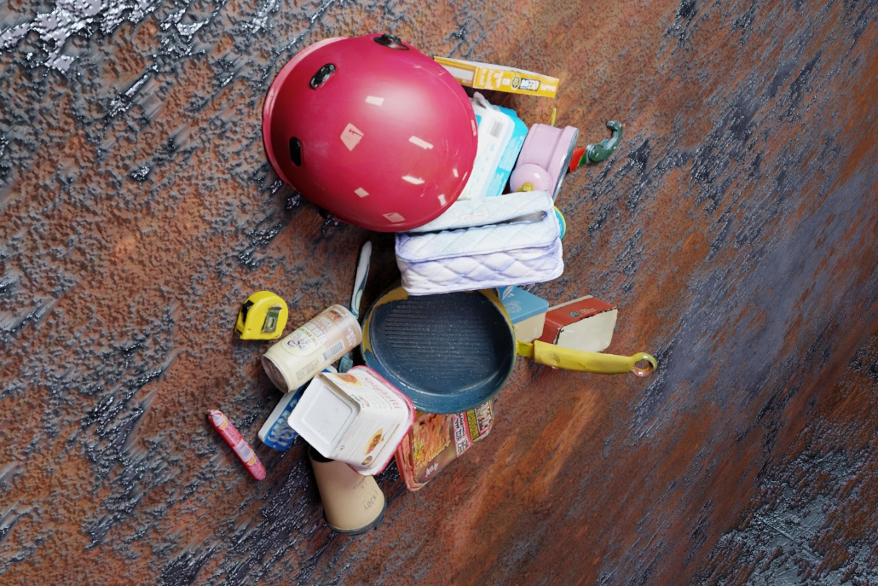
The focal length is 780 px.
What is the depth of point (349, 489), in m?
1.024
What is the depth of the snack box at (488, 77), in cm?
93.8
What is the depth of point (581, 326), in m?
1.281
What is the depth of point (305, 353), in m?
0.909
